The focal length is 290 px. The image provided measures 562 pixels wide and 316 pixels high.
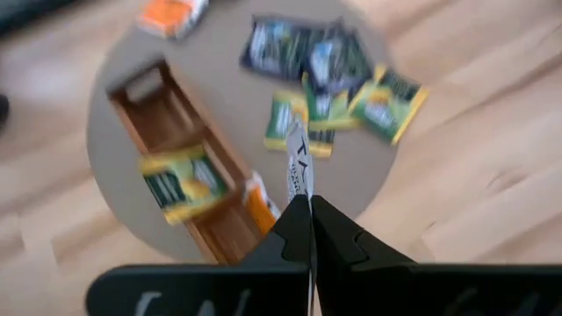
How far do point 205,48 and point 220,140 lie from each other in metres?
0.153

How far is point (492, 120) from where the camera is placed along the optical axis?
313mm

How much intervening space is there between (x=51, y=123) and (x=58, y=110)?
1.8 cm

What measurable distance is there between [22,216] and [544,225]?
56.5 centimetres

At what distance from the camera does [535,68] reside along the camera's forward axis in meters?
0.324

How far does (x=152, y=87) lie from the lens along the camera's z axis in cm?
31.4

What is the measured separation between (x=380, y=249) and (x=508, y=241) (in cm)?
30.4

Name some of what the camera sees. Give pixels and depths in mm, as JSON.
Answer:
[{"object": "yellow-green sachet", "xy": [179, 179], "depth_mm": 274}]

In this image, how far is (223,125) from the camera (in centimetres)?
33.3

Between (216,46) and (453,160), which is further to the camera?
(216,46)

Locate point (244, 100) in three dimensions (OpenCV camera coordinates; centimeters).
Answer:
(-4.6, -7.1, 33.8)

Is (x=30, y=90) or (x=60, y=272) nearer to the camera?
(x=60, y=272)

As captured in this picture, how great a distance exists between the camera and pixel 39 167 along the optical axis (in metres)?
0.338

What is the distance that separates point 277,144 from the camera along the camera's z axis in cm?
31.6

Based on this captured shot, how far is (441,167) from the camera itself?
30.4 centimetres

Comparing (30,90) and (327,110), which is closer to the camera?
(327,110)

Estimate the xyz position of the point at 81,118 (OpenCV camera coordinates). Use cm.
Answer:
(-25.1, -5.3, 35.0)

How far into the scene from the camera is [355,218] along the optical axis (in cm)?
29.7
